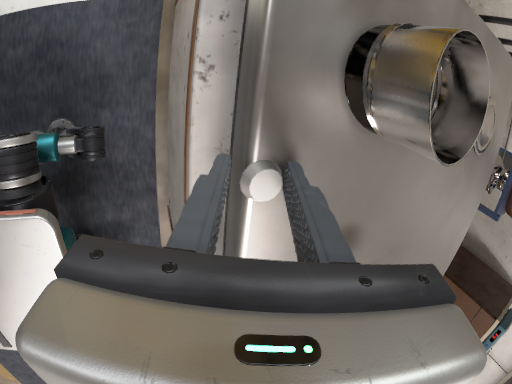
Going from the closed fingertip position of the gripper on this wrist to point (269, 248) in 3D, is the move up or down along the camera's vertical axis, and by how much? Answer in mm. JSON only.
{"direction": "down", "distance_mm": 68}

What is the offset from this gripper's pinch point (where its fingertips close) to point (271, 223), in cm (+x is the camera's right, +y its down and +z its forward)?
(1.2, 4.3, 2.2)

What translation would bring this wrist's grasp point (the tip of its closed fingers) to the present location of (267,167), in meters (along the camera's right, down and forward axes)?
(0.007, -0.002, -0.014)

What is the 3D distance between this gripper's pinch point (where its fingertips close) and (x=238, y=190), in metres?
0.024

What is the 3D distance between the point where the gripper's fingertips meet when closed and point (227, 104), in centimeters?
14.8

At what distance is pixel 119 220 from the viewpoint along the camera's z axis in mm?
777

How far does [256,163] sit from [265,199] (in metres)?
0.029

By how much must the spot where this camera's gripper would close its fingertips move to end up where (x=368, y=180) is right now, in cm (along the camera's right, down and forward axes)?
(11.3, 0.4, 4.6)

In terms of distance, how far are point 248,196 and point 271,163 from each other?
0.101ft

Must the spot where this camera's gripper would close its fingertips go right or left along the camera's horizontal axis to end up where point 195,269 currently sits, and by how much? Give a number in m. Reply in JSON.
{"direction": "left", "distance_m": 0.018}

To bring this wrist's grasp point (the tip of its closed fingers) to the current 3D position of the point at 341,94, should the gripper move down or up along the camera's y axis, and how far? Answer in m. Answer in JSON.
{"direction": "up", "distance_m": 0.063}

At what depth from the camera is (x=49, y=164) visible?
61.1 cm

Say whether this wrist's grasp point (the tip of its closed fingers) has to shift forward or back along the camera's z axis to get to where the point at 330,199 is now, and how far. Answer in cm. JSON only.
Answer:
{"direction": "forward", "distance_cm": 3.7}

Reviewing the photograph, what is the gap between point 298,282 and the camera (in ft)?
0.235

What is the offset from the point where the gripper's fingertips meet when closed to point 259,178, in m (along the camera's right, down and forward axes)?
(0.002, 0.006, -0.014)

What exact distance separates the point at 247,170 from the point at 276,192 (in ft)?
0.095

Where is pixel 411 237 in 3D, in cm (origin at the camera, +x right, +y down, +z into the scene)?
(23.6, 6.9, 35.2)

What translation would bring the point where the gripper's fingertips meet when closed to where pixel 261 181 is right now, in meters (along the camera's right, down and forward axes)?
(0.003, 0.008, -0.013)

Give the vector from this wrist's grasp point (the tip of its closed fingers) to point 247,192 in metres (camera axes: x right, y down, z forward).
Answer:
(-0.007, 0.016, -0.009)

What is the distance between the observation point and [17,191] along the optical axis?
0.303m
